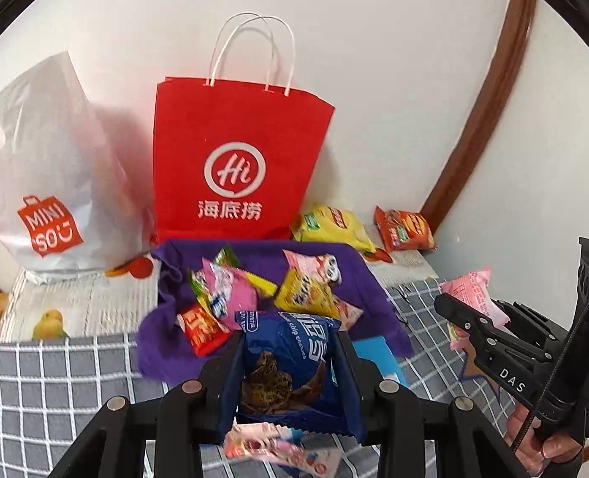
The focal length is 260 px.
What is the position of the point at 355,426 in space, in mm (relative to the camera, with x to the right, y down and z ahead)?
(19, 56, 62)

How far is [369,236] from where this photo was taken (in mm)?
623

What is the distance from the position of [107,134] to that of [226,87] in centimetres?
21.6

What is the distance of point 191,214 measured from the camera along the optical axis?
0.36m

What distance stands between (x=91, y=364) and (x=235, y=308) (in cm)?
19.6

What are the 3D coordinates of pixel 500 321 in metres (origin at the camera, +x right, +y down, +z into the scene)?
(0.164, 0.058, 0.149)

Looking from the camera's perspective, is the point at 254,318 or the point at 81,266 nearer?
the point at 254,318

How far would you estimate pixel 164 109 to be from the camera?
25.3 centimetres

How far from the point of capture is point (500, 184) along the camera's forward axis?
1.632 ft

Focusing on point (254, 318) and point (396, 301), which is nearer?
point (254, 318)

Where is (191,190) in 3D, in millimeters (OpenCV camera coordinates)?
(-143, -71, 341)

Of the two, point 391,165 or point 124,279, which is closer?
point 124,279

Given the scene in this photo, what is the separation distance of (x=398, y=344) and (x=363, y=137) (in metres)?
0.40

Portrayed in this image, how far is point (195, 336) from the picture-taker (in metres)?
0.27

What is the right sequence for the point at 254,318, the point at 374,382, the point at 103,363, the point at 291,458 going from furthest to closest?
1. the point at 103,363
2. the point at 291,458
3. the point at 254,318
4. the point at 374,382

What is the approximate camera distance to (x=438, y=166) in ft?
2.02

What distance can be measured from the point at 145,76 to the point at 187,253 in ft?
0.96

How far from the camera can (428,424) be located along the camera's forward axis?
0.06 m

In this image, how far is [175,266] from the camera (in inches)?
13.71

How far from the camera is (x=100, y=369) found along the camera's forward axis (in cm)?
20.9

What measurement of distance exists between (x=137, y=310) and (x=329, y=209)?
41.4cm

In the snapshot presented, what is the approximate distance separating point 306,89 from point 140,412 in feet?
1.52

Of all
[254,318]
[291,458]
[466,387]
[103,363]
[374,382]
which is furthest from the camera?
[466,387]
